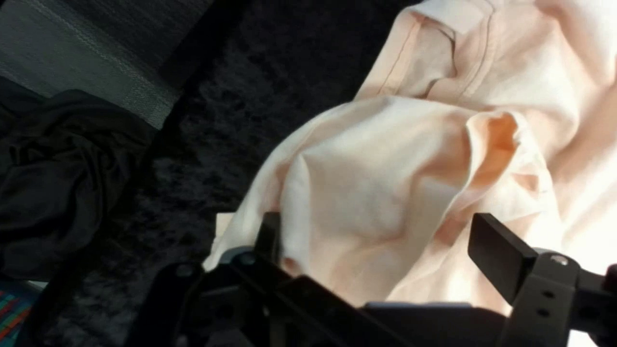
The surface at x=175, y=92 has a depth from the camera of 107.6 centimeters.
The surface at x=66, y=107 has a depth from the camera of 101.4 centimeters.
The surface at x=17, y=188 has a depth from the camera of 99.8 centimeters.
